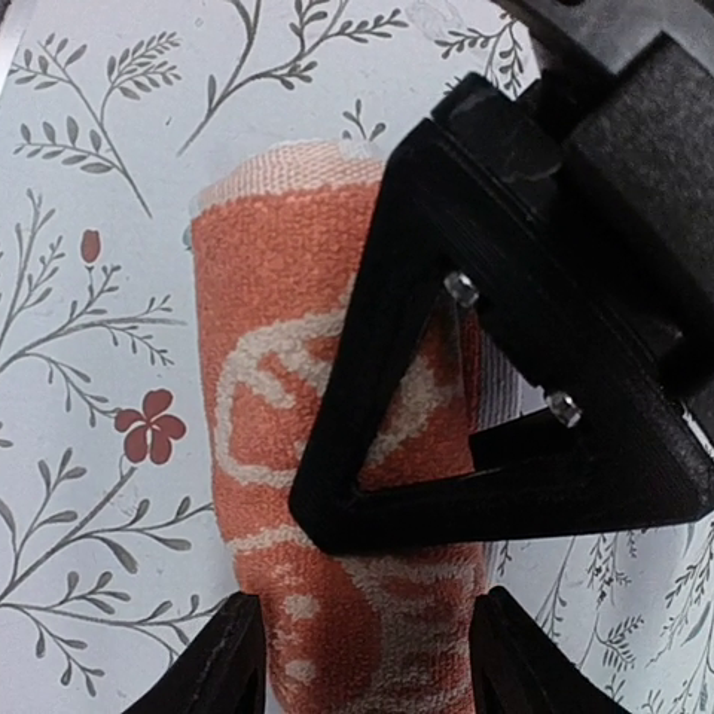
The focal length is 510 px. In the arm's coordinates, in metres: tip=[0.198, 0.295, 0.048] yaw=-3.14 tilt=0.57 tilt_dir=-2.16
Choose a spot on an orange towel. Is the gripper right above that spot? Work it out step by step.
Orange towel: at (366, 631)
Where the gripper would land: (360, 604)
Error right in the picture ≈ 0.002 m
Error up in the picture ≈ -0.007 m
Picture right, in the arm's axes = (cos(yaw), sin(yaw)) = (cos(-3.14), sin(-3.14)) = (-1.000, -0.002)
Picture up, in the arm's axes = (-sin(yaw), cos(yaw)) = (0.002, -1.000)
Move = error right × picture right + error up × picture up = 0.002 × (-1.000, -0.002) + (-0.007) × (0.002, -1.000) = (-0.002, 0.007) m
Target = tip + move = (0.198, 0.295) + (-0.002, 0.007) = (0.196, 0.302) m
Distance to move = √((-0.002)² + 0.007²) = 0.007 m
Lined up (within 0.02 m)? 0.007 < 0.02, so yes
